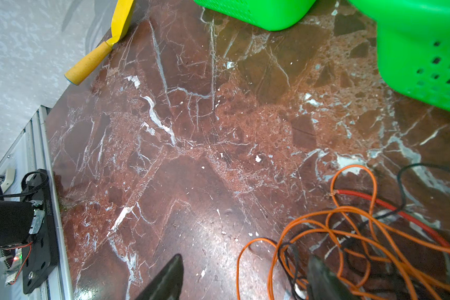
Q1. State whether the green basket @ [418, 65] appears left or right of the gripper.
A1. right

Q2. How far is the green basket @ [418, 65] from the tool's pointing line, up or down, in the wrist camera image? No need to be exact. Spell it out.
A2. eighty-seven millimetres up

